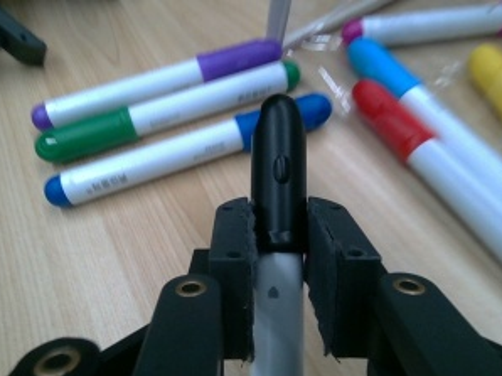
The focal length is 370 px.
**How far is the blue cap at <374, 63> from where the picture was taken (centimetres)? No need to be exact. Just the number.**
18

